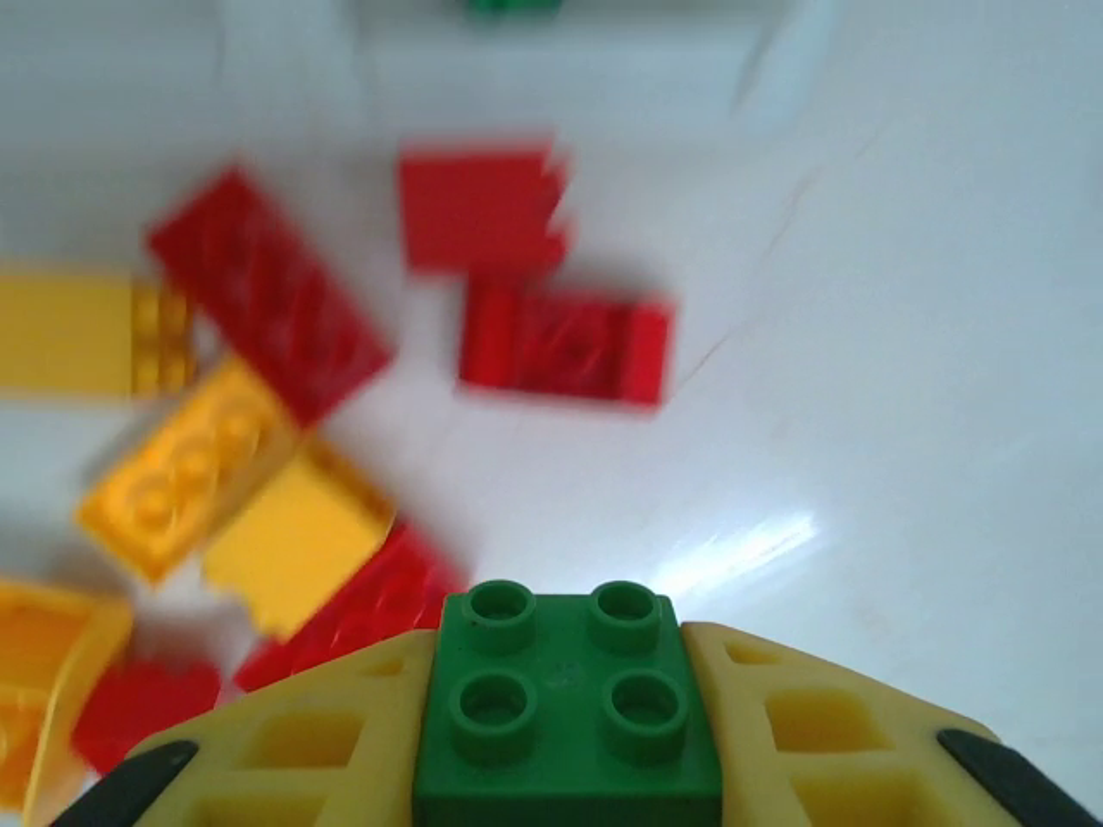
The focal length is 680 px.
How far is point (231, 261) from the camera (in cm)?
17.3
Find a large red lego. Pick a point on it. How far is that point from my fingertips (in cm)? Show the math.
Where the fingertips would meet: at (563, 664), depth ≈ 9.4 cm
Large red lego: at (231, 254), depth ≈ 17.3 cm
Forward = object depth - fingertip depth = 17.3 - 9.4 = 7.9 cm
Right of the fingertips ≈ -8.4 cm
Down from the fingertips ≈ -7.6 cm
Distance = sqrt(forward^2 + right^2 + down^2) = sqrt(7.9^2 + (-8.4)^2 + (-7.6)^2) = 13.8 cm
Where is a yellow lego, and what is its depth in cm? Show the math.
Position in the image: (81, 331)
Edge pixels: (94, 395), (99, 271)
Size in pixels = sqrt((99 - 94)^2 + (395 - 271)^2) = 124 px
Real size ≈ 3.0 cm
Distance = focal length * real size / size in pixels = 680 * 3.0 / 124 = 16.5 cm
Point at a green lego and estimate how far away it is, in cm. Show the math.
Position in the image: (564, 719)
Edge pixels: (426, 703), (702, 703)
Size in pixels = 702 - 426 = 276 px
Real size ≈ 2.9 cm
Distance = focal length * real size / size in pixels = 680 * 2.9 / 276 = 7.1 cm
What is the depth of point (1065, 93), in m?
0.215
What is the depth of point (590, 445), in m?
0.212
